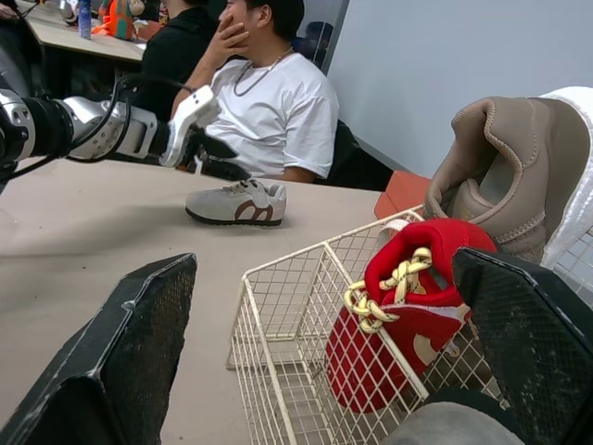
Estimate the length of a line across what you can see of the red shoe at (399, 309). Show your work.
Actual size ~ 5.6 cm
Edge pixels: (366, 290), (450, 340)
Size in pixels = sqrt((450 - 366)**2 + (340 - 290)**2) = 98 px
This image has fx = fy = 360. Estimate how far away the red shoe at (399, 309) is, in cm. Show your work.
Depth = focal length * actual size / size in pixels = 360 * 5.6 / 98 = 20.6 cm
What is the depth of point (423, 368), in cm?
22.4
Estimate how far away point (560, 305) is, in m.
0.066
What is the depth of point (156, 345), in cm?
7.4
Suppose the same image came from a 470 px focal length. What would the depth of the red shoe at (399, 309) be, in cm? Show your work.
Depth = focal length * actual size / size in pixels = 470 * 5.6 / 98 = 26.9 cm
